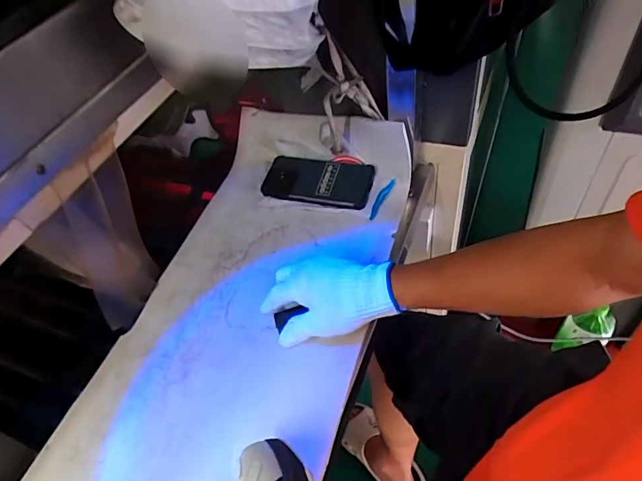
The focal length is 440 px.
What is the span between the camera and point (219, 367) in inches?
20.42

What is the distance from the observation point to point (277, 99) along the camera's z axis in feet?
2.303

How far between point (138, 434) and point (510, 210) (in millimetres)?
1108

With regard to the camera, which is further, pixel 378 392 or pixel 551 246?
pixel 378 392

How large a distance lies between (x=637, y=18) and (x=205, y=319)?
64.6 centimetres

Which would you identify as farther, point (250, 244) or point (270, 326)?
point (250, 244)

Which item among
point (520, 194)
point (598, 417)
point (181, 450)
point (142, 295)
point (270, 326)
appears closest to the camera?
point (598, 417)

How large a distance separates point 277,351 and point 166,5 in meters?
0.375

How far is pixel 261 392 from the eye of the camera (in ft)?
1.633

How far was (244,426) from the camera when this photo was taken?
0.479 metres

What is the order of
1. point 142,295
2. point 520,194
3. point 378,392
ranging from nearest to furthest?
point 142,295 < point 378,392 < point 520,194

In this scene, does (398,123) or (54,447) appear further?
(398,123)

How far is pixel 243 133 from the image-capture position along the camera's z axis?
722 millimetres

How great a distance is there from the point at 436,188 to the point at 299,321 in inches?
14.49

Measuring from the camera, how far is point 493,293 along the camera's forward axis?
1.473 ft

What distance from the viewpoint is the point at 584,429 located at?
1.049ft

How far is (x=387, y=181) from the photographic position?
2.163 feet

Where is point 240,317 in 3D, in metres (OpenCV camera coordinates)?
(-0.102, 0.097, 0.555)

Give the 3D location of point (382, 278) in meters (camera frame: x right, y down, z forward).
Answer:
(0.067, 0.041, 0.476)

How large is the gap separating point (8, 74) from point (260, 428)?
55.5 cm

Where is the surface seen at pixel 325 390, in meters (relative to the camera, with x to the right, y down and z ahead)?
(0.005, 0.169, 0.491)

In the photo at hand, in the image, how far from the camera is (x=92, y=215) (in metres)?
0.501

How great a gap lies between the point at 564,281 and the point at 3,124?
2.502 feet
